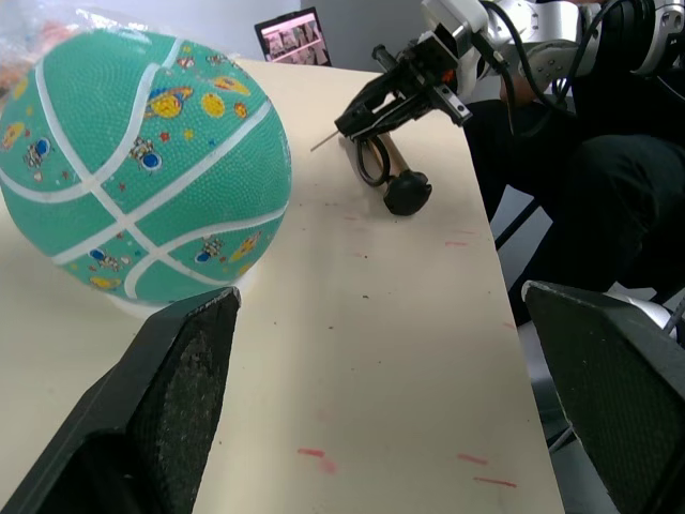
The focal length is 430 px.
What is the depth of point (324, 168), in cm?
43.6
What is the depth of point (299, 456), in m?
0.212
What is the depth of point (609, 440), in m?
0.071
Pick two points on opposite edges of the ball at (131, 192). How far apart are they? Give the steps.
Real span ≈ 13.7 cm
Endpoints: (94, 287), (191, 41)
Span in the image = sqrt((191 - 94)^2 + (287 - 41)^2) = 264 px
